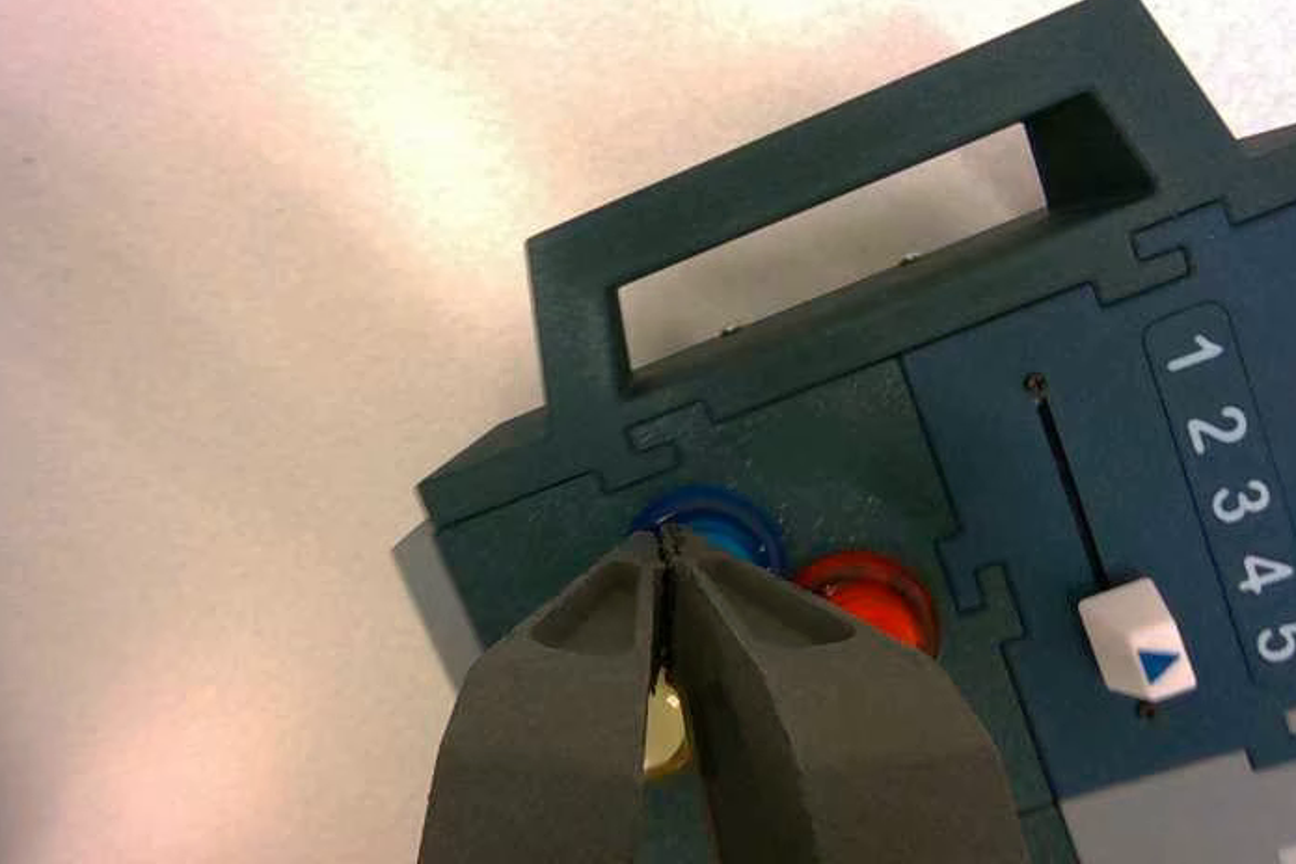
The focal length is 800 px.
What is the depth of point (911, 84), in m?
0.145
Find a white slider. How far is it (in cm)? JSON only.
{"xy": [1138, 637], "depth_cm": 14.1}
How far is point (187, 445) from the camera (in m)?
0.262
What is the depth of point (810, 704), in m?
0.076
